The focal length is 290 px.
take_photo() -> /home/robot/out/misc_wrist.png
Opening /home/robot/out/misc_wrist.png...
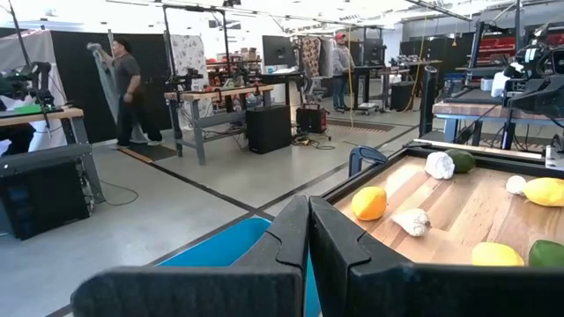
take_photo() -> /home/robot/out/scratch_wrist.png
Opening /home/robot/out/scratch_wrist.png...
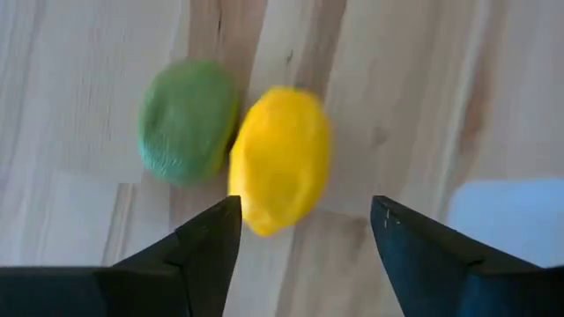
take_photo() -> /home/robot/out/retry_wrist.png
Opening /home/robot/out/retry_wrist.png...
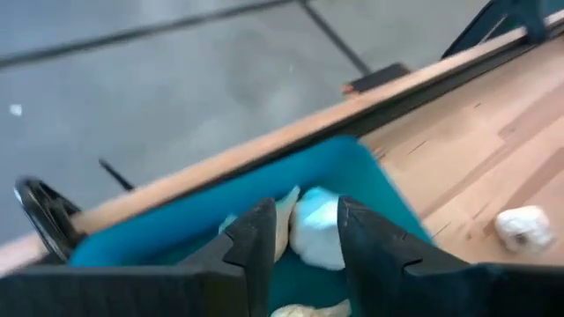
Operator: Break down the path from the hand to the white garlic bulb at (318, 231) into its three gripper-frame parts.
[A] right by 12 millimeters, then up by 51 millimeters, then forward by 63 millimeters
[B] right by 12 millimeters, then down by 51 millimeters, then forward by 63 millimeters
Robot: [B] right by 12 millimeters, then down by 51 millimeters, then forward by 63 millimeters
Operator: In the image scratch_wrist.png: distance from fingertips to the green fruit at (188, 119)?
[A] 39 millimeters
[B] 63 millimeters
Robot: [B] 63 millimeters
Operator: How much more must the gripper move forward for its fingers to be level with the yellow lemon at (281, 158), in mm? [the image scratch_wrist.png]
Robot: 20 millimeters
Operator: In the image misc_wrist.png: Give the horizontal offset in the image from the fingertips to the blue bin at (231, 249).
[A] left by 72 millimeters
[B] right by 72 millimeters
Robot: [A] left by 72 millimeters
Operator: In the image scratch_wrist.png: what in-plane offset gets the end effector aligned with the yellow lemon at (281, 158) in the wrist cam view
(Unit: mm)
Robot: left by 11 millimeters, then up by 14 millimeters
